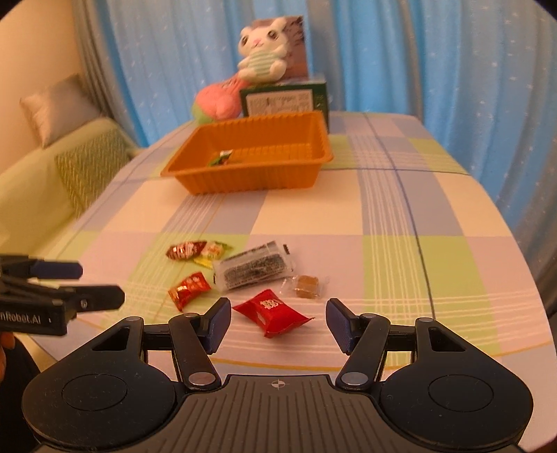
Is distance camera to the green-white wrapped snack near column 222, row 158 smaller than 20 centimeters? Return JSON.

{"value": false}

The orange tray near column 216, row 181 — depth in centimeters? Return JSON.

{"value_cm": 40.2}

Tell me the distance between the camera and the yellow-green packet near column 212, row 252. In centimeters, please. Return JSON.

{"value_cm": 30.9}

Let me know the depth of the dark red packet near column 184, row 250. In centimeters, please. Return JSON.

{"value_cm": 31.4}

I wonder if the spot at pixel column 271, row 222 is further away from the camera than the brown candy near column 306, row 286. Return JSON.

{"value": true}

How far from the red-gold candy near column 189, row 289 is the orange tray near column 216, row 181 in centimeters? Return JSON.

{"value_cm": 20.1}

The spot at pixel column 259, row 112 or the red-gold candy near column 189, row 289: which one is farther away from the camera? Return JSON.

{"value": "spot at pixel column 259, row 112"}

